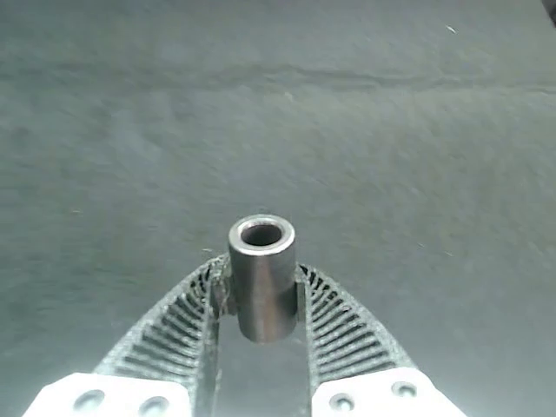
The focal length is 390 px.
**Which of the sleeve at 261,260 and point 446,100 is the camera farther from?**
Probably point 446,100.

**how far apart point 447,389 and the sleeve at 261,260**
roughly 15.2 cm

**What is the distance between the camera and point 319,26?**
I'd estimate 25.9 cm.

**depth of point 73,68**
It's about 17.9 cm away.

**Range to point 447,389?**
Close to 20.3 cm.

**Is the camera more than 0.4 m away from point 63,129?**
no

